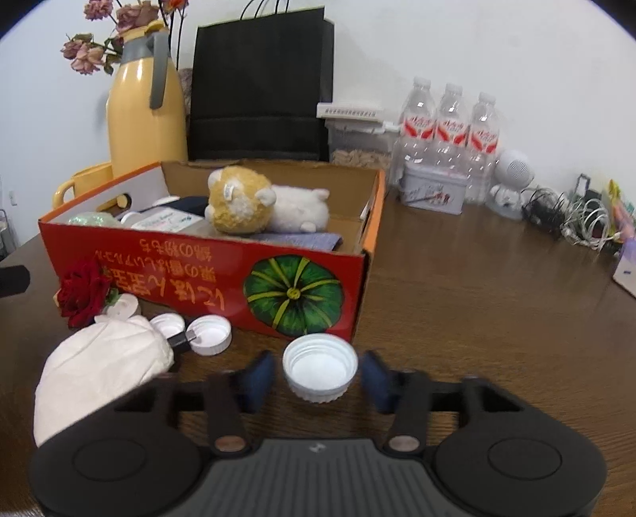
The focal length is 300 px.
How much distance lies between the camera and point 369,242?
0.156m

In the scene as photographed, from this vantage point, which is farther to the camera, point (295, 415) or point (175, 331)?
point (175, 331)

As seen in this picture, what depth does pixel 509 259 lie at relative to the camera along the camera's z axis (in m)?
0.318

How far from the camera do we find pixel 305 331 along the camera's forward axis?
182 millimetres

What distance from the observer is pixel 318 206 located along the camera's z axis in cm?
28.6

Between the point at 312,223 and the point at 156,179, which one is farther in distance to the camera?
the point at 156,179

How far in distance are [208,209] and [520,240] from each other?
43.6 cm

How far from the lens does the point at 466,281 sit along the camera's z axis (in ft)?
0.876

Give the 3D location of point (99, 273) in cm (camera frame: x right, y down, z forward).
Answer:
(-17.8, -1.1, 19.3)

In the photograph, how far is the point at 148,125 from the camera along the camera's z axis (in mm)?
342

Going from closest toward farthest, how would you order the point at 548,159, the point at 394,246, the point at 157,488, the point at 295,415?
the point at 157,488, the point at 295,415, the point at 394,246, the point at 548,159

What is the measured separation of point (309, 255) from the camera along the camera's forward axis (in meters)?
0.150

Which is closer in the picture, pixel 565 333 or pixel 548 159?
pixel 565 333

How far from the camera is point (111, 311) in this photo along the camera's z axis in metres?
0.188

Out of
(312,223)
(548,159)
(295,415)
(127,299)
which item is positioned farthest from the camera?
(548,159)

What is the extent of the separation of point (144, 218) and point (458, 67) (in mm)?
582

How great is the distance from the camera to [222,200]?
0.213 m

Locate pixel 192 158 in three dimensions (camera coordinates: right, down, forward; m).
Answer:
(-0.246, -0.249, 0.502)

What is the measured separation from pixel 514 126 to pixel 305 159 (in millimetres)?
432

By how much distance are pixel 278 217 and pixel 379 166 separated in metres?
0.240

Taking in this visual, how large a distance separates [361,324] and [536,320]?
17.2 centimetres

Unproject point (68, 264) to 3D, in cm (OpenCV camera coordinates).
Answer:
(-24.7, -2.2, 21.3)

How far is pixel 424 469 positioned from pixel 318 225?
26.2 cm
